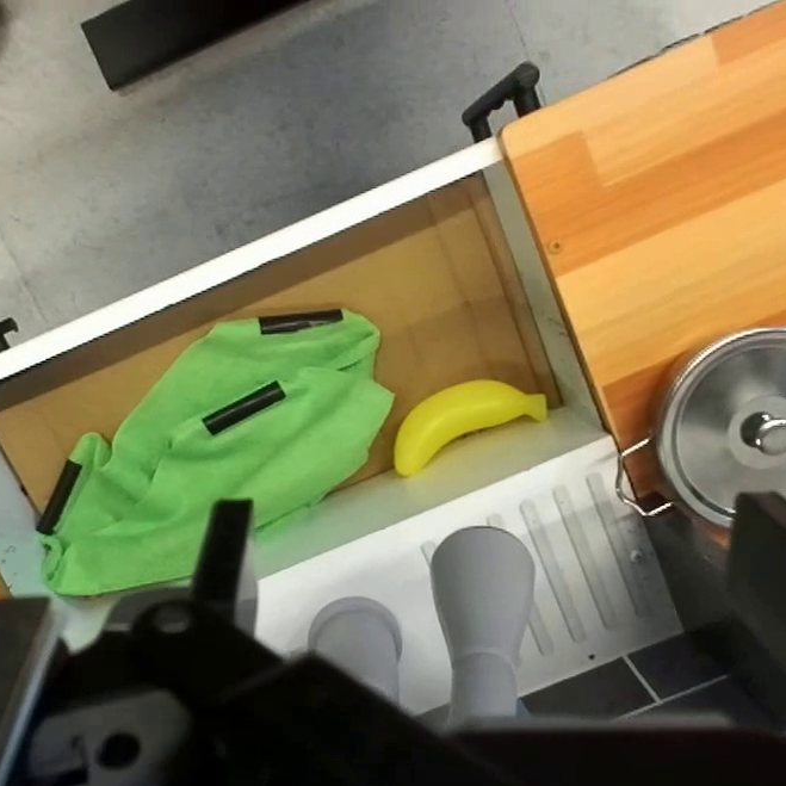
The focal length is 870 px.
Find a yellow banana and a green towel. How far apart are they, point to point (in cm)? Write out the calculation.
Yellow banana: at (484, 403), depth ≈ 51.1 cm
Green towel: at (177, 463), depth ≈ 52.4 cm
Gap in the image plane ≈ 18.6 cm
Depth gap = 52.4 - 51.1 = 1.3 cm
Total distance = sqrt(gap in the image plane^2 + depth gap^2) = sqrt(18.6^2 + 1.3^2) = 18.6 cm
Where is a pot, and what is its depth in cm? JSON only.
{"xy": [765, 407], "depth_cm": 41.0}
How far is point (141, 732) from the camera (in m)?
0.12
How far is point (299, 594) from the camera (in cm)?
46.4
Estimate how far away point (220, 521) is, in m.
0.14
